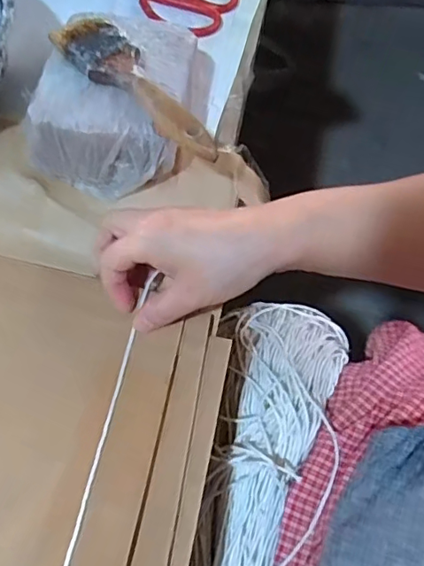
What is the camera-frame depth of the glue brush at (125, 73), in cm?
38.7
